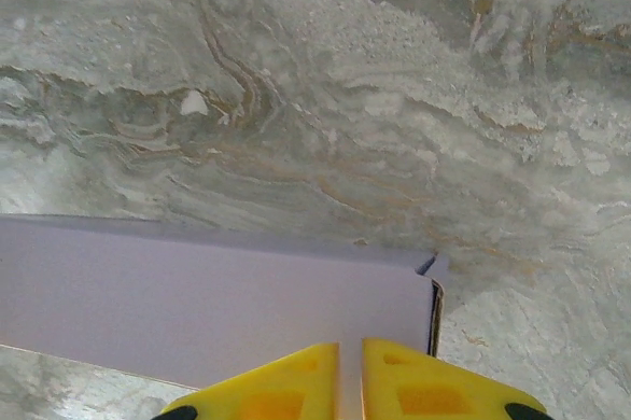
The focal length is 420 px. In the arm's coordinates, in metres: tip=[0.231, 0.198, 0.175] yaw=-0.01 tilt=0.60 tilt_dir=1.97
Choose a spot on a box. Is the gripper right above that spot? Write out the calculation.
Box: pixel (149, 298)
Going straight down, the gripper lands at: (365, 346)
Gap right in the picture: about -0.064 m
Gap up in the picture: about 0.011 m
Picture right, in the arm's axes = (cos(yaw), sin(yaw)) = (cos(-0.01), sin(-0.01)) = (1.000, -0.010)
Picture up, in the arm's axes = (-sin(yaw), cos(yaw)) = (0.010, 1.000)
Move = gap right * picture right + gap up * picture up = -0.064 * (1.000, -0.010) + 0.011 * (0.010, 1.000) = (-0.064, 0.012) m
Target = tip + move = (0.231, 0.198) + (-0.064, 0.012) = (0.167, 0.210) m
Length of the move = sqrt((-0.064)^2 + 0.012^2) = 0.065 m
Lined up (within 0.02 m)? 0.065 >= 0.02, so no
